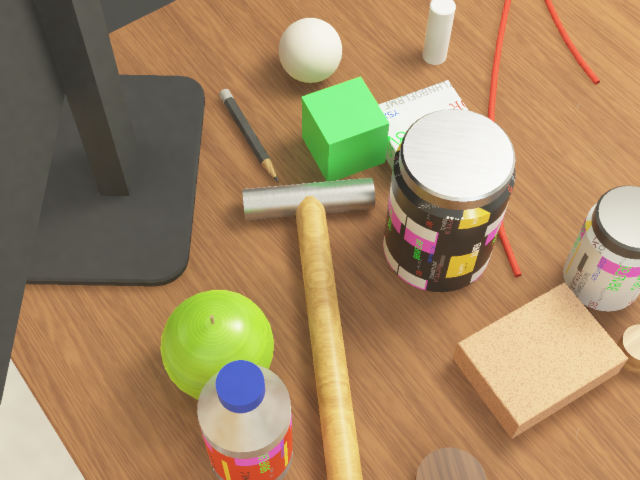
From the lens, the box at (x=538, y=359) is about 69cm away.
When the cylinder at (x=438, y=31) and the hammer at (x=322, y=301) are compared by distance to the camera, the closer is the hammer.
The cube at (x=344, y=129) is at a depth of 76cm.
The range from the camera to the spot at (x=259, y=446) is 58cm.
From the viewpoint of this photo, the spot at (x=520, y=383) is 68cm away.
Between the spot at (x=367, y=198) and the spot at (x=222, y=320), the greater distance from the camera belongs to the spot at (x=367, y=198).
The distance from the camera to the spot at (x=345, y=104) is 78cm.
